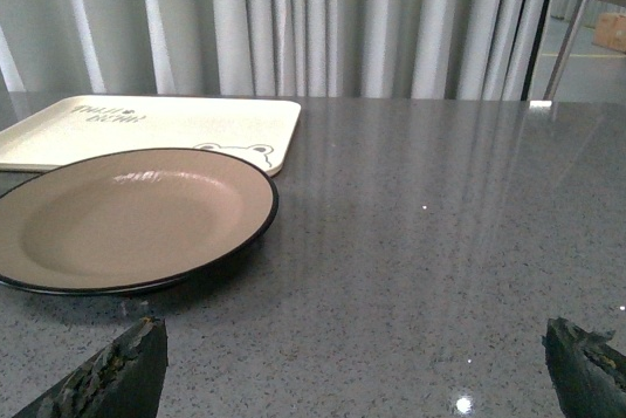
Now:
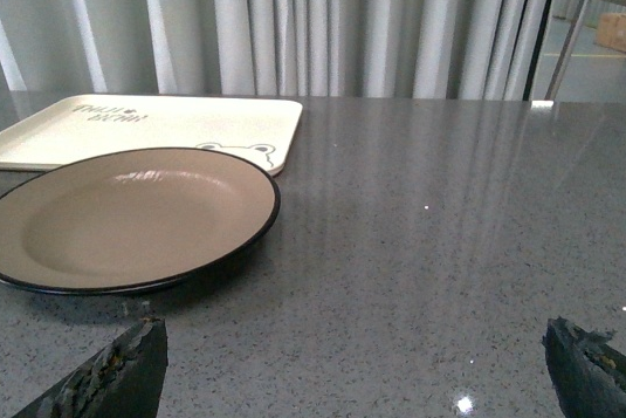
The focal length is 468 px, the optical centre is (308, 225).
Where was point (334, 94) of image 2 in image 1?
[332, 94]
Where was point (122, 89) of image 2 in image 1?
[120, 90]
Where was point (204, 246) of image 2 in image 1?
[202, 246]
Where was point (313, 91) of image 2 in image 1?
[311, 92]
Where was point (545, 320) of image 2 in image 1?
[544, 319]
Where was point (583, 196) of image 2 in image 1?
[581, 195]
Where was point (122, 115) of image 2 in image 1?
[120, 116]
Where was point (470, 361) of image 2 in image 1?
[468, 360]
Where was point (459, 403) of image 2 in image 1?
[457, 402]
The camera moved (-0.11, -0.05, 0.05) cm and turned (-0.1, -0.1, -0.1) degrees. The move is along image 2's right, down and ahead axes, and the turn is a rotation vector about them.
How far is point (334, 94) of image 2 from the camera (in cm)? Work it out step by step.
In image 1: (332, 94)
Lens distortion: small
With the camera's turn undone = (332, 94) rotated by (0.1, 0.1, 0.1) degrees = (333, 93)
Disparity in x = 333 - 334 = -1 px, too small to triangulate
Depth by eye ~ 79.0 cm
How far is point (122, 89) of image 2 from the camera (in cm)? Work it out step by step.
In image 1: (120, 90)
Lens distortion: small
With the camera's turn undone = (120, 90) rotated by (0.1, 0.1, 0.1) degrees = (121, 89)
Disparity in x = 121 - 122 = -1 px, too small to triangulate
Depth by eye ~ 82.8 cm
